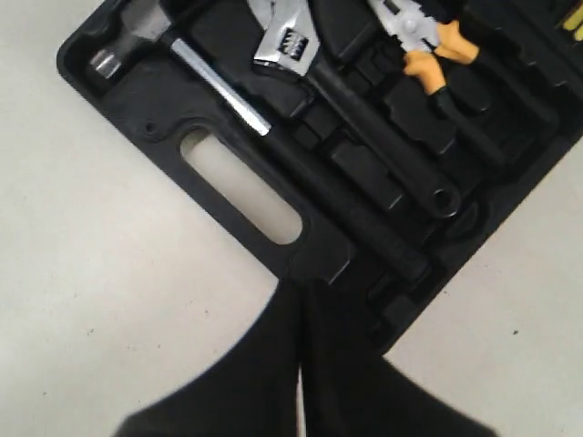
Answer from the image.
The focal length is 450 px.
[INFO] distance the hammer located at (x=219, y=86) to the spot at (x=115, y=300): 16 cm.
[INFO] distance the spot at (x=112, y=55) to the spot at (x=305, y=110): 12 cm.
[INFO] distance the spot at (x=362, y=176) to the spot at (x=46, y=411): 25 cm.
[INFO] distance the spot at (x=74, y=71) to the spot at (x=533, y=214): 31 cm.
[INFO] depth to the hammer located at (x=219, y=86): 27 cm.
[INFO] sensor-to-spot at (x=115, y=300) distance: 30 cm.
